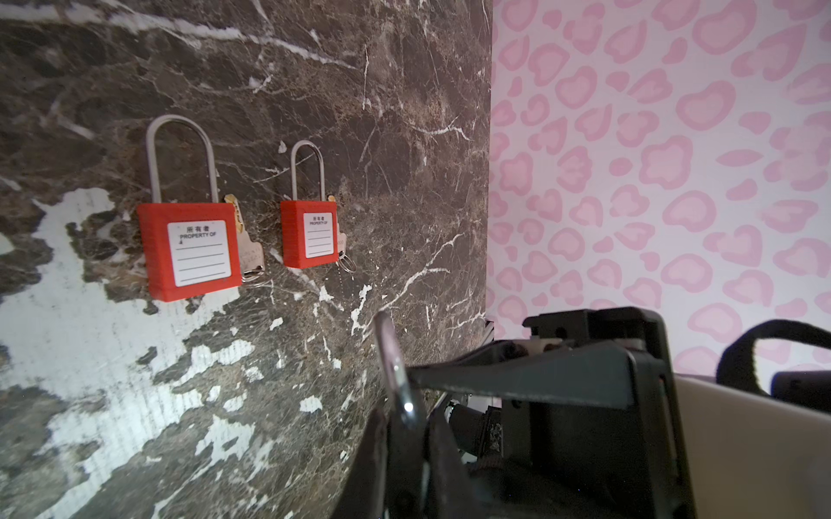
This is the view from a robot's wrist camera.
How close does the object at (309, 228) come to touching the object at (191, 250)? 1.7 in.
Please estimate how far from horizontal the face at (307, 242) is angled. 5°.
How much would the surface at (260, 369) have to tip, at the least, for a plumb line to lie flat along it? 90°.
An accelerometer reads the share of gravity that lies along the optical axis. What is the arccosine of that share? 60°.
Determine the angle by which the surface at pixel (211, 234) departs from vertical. 89°.
